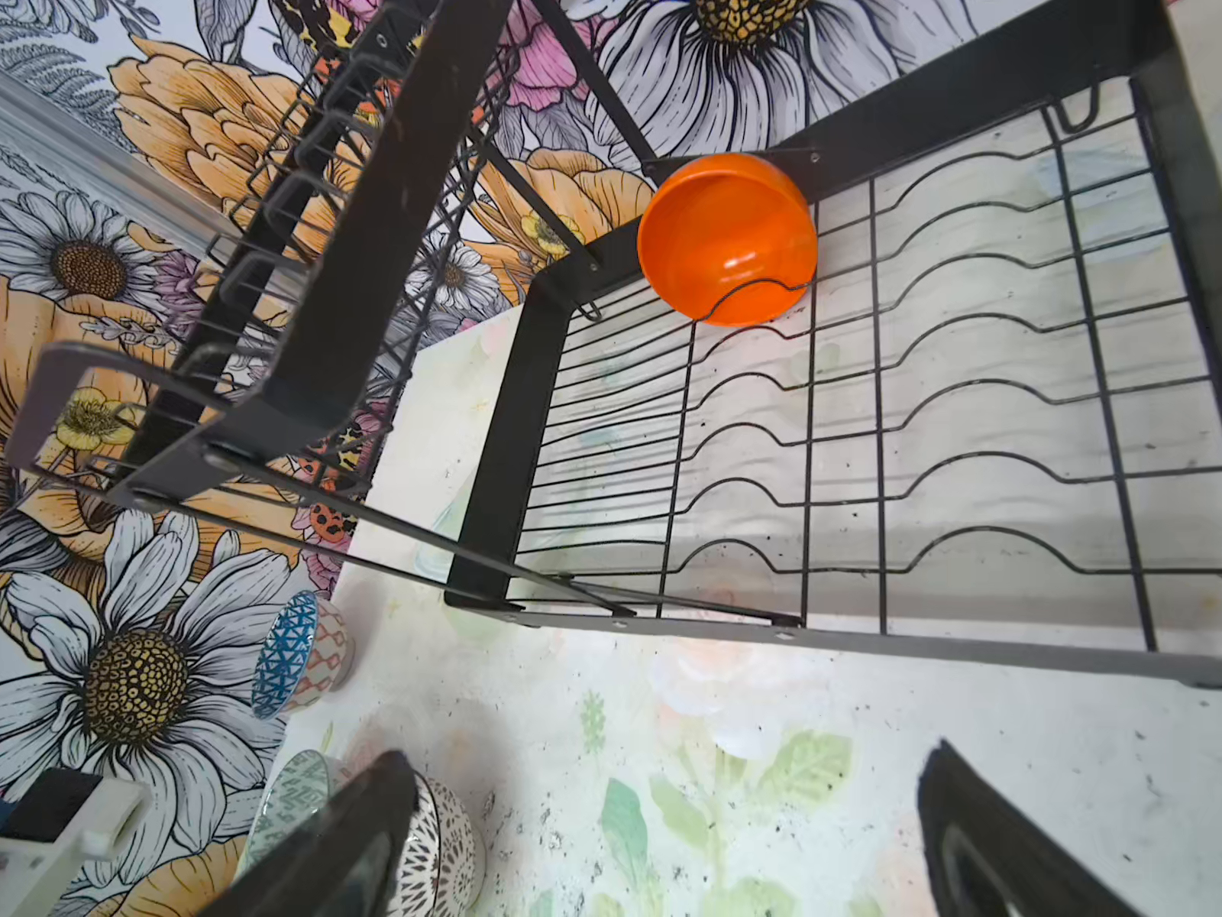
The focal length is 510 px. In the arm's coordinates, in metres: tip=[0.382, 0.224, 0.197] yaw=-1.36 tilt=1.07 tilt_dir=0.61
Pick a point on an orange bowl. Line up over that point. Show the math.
Orange bowl: pixel (725, 234)
Going straight down, the gripper lands at: (898, 771)
Error right in the picture: about -0.032 m
Error up in the picture: about 0.291 m
Picture right, in the arm's axes = (cos(yaw), sin(yaw)) = (cos(-1.36), sin(-1.36)) = (0.209, -0.978)
Picture up, in the arm's axes = (-sin(yaw), cos(yaw)) = (0.978, 0.209)
Move = error right * picture right + error up * picture up = -0.032 * (0.209, -0.978) + 0.291 * (0.978, 0.209) = (0.278, 0.092) m
New position = tip + move = (0.382, 0.224) + (0.278, 0.092) = (0.660, 0.316) m
Distance to move = sqrt(0.278^2 + 0.092^2) = 0.293 m
Lined up before moving (within 0.02 m)? 0.293 >= 0.02, so no
